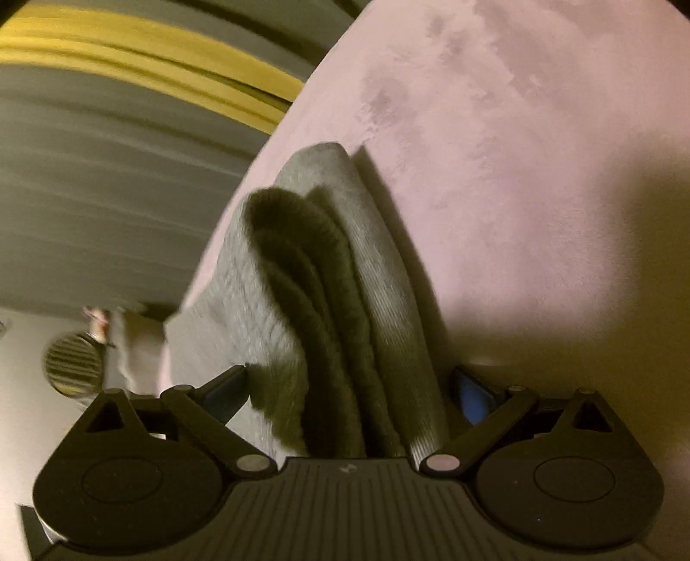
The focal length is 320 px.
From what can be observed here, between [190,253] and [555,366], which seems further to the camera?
[190,253]

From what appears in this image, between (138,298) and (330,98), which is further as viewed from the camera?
(138,298)

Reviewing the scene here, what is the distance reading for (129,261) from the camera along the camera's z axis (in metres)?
1.139

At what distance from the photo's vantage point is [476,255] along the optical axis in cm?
14.3

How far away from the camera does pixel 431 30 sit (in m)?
0.176

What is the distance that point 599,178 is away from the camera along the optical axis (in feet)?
0.316

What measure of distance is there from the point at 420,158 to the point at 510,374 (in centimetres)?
13.1

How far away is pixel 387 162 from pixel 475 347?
133 millimetres

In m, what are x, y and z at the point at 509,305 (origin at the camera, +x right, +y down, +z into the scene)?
(0.068, 0.002, 0.127)

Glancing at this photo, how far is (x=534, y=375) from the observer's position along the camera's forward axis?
113 millimetres

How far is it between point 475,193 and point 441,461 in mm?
130

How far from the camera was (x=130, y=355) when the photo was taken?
53.42 inches

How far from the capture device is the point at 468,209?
149mm

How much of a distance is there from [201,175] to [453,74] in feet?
3.534

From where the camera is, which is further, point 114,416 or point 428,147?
point 428,147

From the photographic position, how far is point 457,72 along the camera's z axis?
15.8 centimetres

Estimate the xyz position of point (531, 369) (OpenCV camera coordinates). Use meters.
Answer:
(0.073, 0.027, 0.115)

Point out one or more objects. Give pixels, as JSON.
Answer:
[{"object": "pants", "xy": [327, 276]}]
